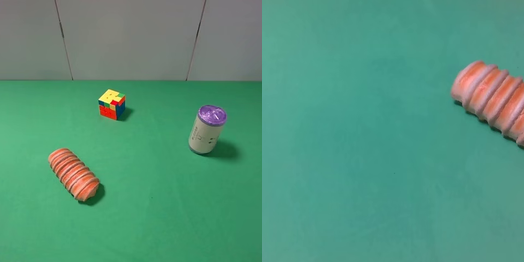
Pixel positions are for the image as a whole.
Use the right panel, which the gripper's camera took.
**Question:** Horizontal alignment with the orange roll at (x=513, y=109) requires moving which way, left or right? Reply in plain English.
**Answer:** For the orange roll at (x=513, y=109), it's right.

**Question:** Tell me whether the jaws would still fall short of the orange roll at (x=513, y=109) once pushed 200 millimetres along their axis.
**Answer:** yes

